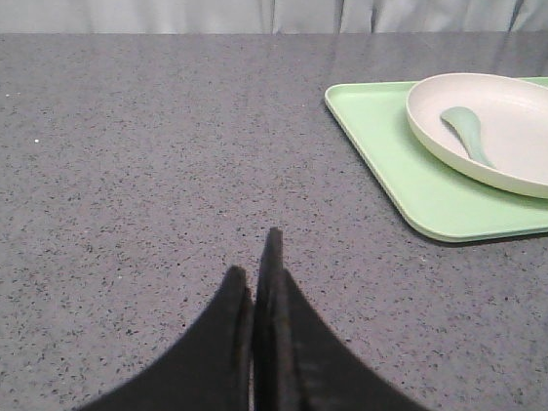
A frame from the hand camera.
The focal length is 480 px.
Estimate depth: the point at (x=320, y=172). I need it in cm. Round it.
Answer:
45
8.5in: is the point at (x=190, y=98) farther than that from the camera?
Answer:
yep
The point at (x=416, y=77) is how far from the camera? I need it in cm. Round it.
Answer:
64
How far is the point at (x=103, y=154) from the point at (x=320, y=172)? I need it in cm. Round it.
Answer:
20
